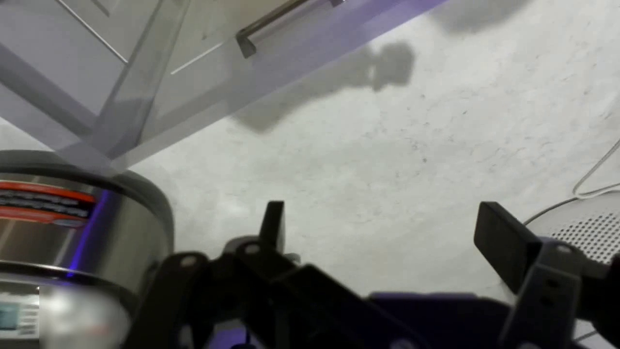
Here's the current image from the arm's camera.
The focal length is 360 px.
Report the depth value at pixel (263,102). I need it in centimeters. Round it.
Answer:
I'd estimate 35 cm.
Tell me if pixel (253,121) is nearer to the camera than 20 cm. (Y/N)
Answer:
N
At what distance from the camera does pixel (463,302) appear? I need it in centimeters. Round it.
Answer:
It's about 9 cm away.
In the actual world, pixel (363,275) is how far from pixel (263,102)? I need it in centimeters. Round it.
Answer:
Roughly 42 cm in a straight line.
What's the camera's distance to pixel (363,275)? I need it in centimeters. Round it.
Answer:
It's about 65 cm away.
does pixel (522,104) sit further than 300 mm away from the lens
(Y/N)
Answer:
Y
